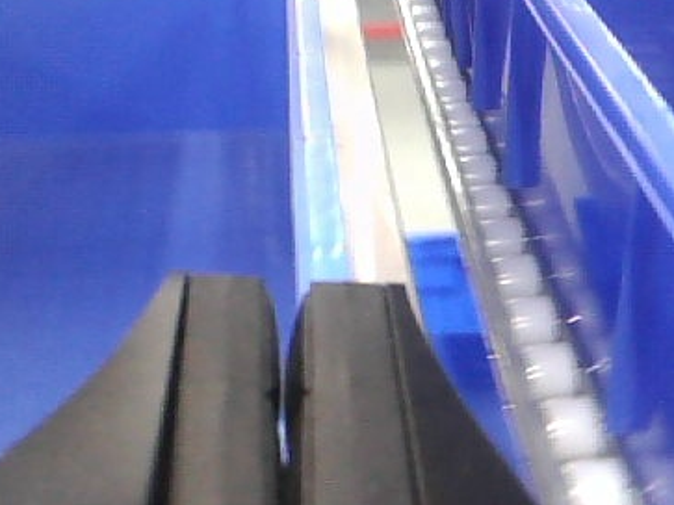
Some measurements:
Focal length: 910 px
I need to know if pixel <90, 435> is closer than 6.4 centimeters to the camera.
no
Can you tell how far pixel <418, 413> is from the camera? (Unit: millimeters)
95 millimeters
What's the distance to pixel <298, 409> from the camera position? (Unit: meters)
0.096 meters
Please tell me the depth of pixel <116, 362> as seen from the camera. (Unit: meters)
0.099 meters
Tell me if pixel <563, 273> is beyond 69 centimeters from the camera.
no
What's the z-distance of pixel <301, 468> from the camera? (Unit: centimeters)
8.7 centimeters
